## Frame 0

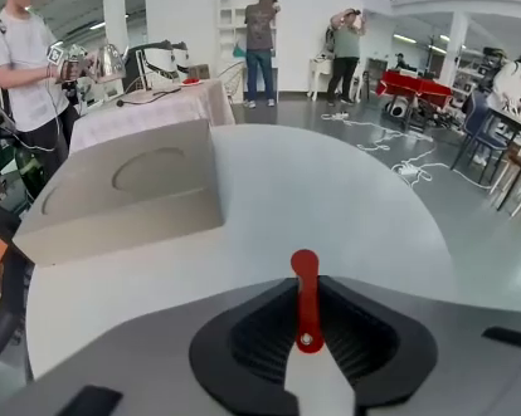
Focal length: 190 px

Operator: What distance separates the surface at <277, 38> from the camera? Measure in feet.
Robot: 7.8
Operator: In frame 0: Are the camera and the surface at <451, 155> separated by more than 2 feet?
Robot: yes
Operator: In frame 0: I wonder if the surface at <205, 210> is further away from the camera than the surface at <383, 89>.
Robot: no
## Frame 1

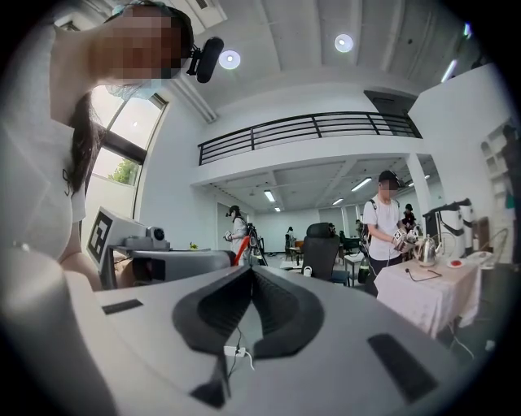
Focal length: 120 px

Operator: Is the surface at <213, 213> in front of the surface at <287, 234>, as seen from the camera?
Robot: yes
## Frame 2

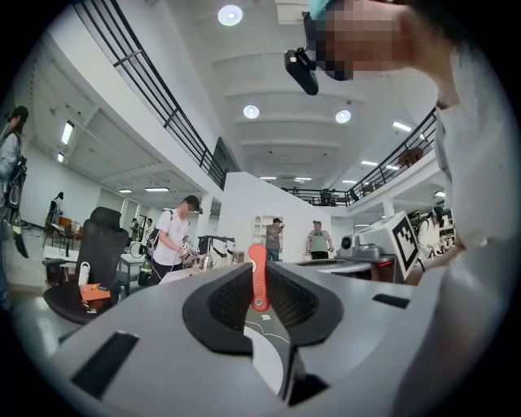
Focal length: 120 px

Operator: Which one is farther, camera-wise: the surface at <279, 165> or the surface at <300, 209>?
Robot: surface at <279, 165>
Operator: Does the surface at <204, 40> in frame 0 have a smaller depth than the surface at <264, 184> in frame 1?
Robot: yes
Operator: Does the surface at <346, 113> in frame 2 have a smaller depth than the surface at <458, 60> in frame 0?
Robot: no
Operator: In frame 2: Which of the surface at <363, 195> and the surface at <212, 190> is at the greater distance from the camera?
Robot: surface at <363, 195>
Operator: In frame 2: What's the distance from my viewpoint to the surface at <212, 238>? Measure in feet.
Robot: 8.6
